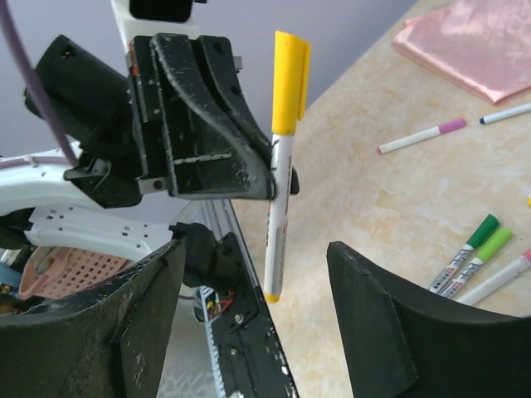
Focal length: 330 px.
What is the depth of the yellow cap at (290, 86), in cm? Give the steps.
Real size: about 4.0 cm
Endpoints: (289, 134), (293, 35)
Apparent size = sqrt((293 - 289)^2 + (134 - 35)^2) = 99 px
Distance from the camera = focal length * real size / apparent size = 330 * 4.0 / 99 = 13.3 cm
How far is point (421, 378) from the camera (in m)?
0.066
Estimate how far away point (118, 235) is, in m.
0.475
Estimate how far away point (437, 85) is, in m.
0.503
